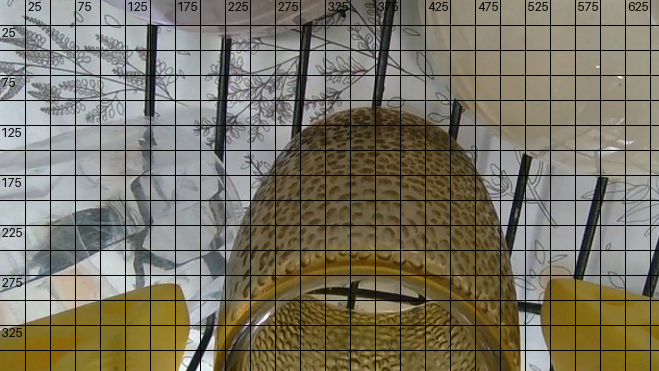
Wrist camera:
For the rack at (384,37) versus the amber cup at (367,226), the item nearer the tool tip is the amber cup.
